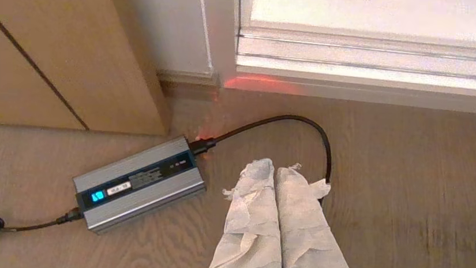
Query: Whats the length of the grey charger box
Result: 22.6cm.
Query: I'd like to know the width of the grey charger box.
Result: 11.2cm.
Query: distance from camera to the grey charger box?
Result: 70.8cm.
